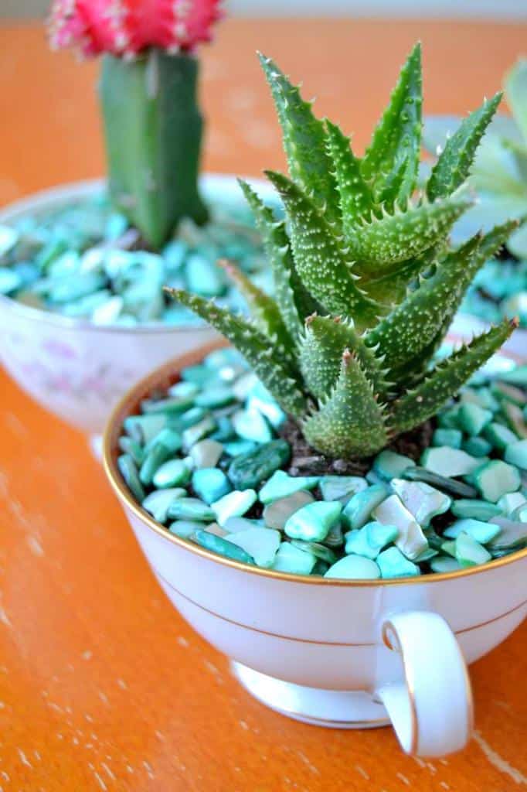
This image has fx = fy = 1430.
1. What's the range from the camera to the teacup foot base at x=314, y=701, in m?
0.30 m
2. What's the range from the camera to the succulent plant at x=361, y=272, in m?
0.28 m
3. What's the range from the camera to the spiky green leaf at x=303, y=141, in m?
0.28 m
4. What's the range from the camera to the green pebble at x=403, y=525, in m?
0.28 m
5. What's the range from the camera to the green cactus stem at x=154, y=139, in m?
0.42 m
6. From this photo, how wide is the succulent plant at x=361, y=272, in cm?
7 cm
